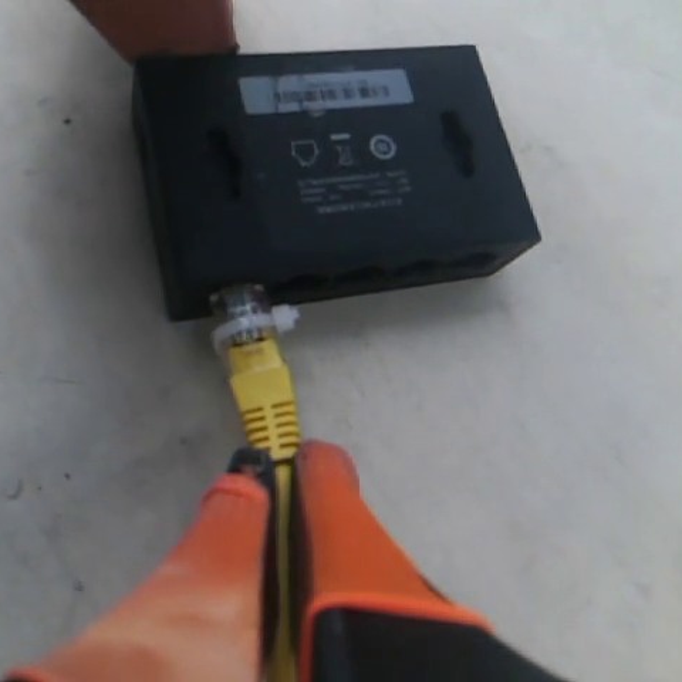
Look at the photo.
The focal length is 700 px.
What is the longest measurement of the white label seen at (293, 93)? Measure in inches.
1.6 inches.

